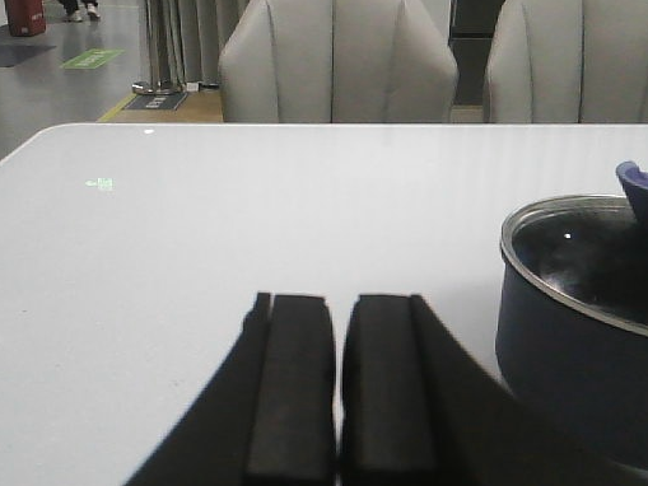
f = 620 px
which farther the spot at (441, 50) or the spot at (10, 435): spot at (441, 50)
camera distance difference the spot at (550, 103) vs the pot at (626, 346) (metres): 1.000
